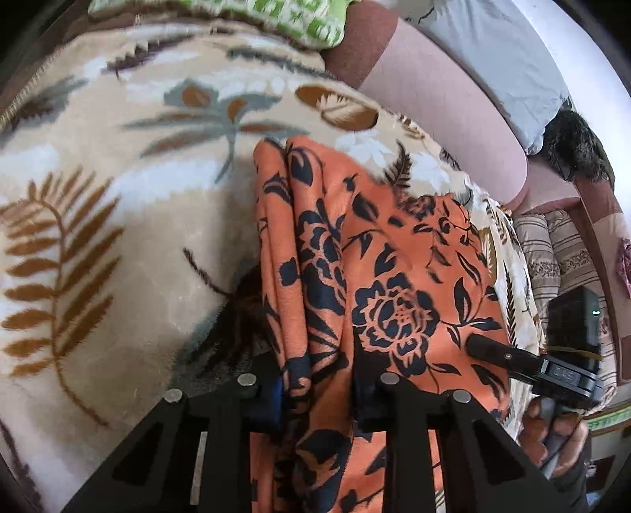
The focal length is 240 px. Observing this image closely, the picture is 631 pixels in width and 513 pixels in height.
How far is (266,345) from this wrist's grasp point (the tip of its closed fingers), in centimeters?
2.9

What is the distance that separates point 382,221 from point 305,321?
0.10 m

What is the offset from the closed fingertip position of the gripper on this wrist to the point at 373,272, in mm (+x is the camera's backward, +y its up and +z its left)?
(-11, 34, -35)

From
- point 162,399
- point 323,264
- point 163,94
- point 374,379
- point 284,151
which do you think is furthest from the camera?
point 163,94

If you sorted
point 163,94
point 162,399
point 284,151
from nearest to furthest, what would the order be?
point 162,399 < point 284,151 < point 163,94

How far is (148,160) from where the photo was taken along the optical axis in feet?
0.43

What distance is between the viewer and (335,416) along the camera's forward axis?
0.08 metres

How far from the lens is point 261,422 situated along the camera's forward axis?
65 mm

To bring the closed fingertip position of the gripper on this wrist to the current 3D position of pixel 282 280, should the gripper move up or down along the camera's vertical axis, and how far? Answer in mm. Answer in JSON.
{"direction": "up", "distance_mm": 31}

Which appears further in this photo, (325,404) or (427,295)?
(427,295)

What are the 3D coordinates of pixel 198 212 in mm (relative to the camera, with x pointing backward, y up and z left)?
(-139, 38, 74)

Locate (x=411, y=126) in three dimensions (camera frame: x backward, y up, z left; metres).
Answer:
(-0.397, 0.292, -0.196)

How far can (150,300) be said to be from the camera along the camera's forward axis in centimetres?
10.6

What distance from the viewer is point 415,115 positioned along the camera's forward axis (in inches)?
16.23

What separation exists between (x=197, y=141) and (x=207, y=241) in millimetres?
90

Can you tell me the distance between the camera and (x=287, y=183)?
0.381 feet

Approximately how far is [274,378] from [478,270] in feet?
0.69

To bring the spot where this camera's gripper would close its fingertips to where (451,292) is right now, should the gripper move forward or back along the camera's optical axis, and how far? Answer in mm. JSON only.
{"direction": "forward", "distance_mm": 40}

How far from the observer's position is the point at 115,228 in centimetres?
10.6

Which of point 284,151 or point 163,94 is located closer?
point 284,151

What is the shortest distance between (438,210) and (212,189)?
0.664ft

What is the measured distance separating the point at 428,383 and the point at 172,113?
29.2 centimetres

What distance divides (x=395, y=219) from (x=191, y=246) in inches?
5.65

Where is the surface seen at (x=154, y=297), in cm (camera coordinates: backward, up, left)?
(-10.8, -1.4, 8.6)

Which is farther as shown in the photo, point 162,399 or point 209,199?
point 209,199

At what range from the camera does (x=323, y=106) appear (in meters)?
0.26

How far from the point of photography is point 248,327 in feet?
0.43
